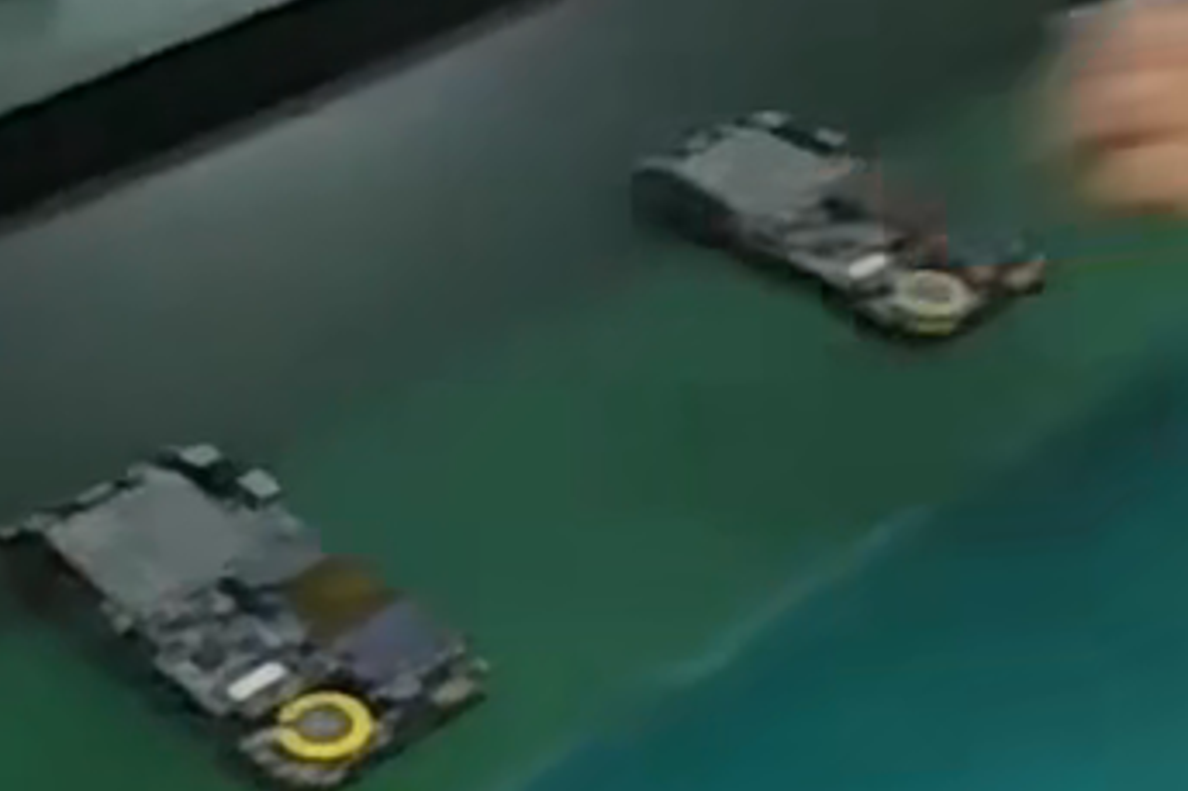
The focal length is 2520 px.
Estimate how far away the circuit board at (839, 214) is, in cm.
80.4
